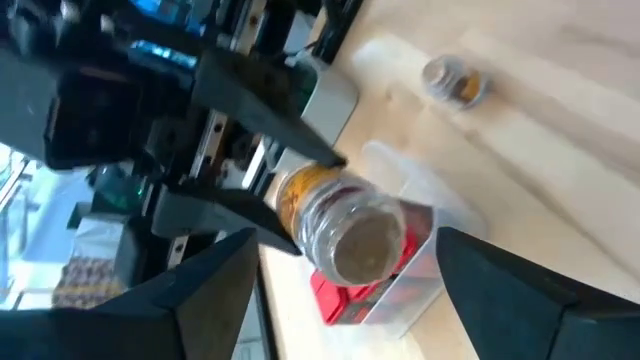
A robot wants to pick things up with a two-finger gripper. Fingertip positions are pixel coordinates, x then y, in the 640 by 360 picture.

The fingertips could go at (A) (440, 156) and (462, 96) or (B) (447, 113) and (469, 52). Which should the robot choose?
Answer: B

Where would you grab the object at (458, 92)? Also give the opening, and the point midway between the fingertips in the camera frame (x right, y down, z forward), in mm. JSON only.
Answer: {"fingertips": [[439, 110], [475, 54]], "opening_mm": 62, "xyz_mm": [137, -101, 328]}

